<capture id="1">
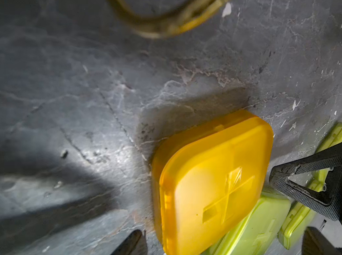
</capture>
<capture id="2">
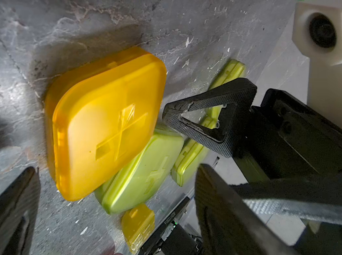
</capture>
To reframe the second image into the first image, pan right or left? left
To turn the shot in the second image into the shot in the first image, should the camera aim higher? yes
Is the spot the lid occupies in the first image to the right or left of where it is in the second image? right
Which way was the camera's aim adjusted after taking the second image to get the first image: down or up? up
